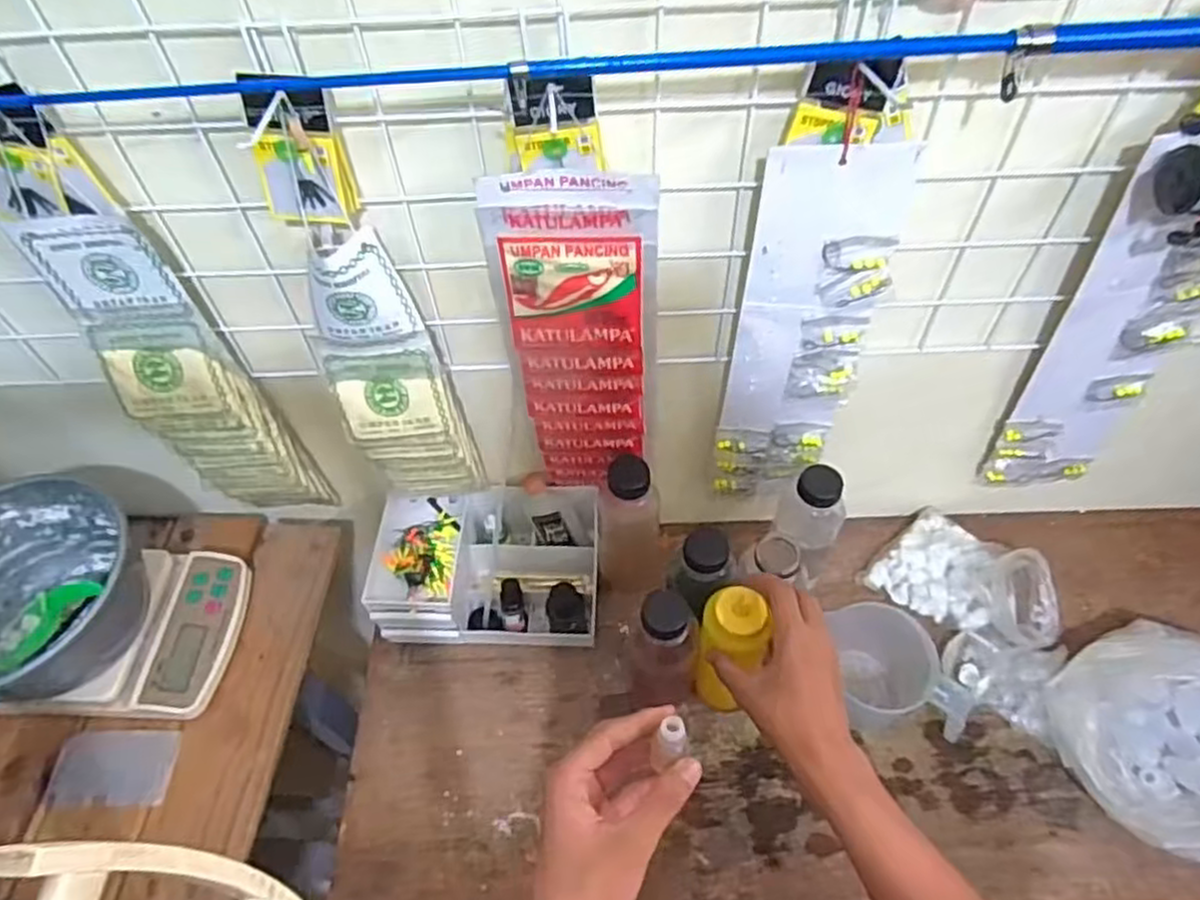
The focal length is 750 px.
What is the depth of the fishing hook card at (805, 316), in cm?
61.0
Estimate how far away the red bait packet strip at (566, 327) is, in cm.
62.2
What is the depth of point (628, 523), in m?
0.745
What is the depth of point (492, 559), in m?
0.735
